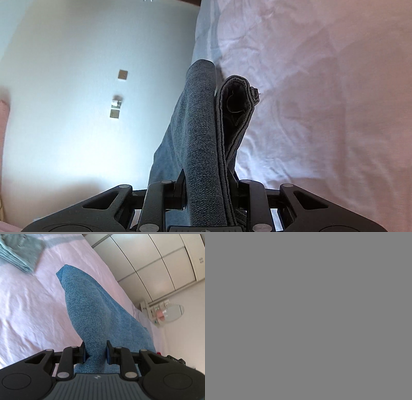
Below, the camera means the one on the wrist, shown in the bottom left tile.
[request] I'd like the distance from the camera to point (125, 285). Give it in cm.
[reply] Approx. 232.9 centimetres
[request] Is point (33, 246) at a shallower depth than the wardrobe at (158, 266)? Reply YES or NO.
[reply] YES
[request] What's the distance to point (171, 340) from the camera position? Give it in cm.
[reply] Approx. 166.2 centimetres
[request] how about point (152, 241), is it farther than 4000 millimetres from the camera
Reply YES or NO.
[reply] NO
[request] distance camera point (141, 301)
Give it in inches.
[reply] Approx. 98.0 inches
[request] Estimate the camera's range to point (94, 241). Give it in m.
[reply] Approx. 1.798 metres
